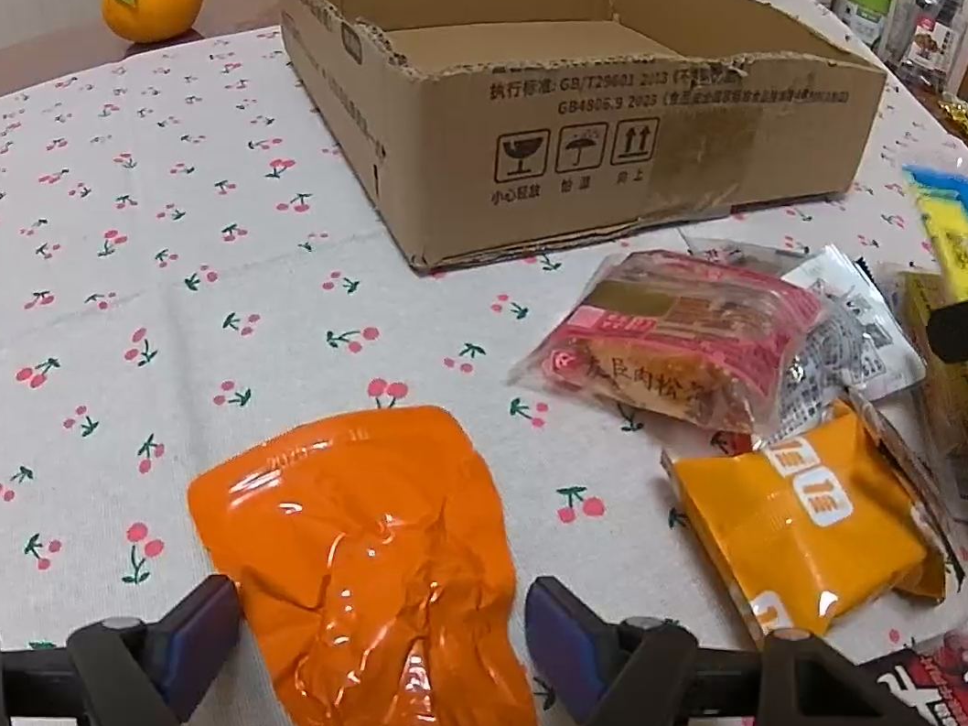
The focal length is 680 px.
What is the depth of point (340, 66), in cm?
24.8
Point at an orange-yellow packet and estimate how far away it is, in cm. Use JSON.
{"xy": [356, 534], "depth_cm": 14.9}
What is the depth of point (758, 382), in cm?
15.5
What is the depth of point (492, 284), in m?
0.24
